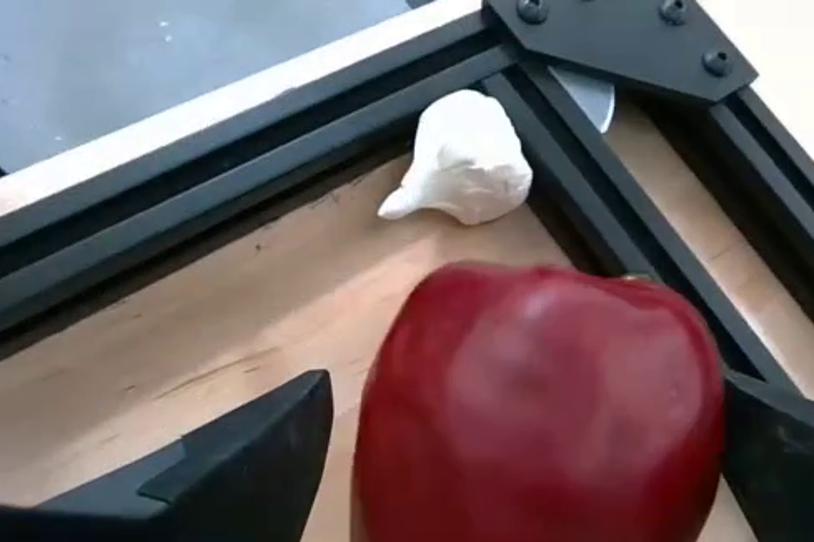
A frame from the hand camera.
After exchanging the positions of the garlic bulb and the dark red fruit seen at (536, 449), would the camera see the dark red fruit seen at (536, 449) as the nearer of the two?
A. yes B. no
B
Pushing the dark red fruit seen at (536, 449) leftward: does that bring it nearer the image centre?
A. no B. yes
B
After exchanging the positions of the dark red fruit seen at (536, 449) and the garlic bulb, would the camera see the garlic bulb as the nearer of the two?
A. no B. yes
B
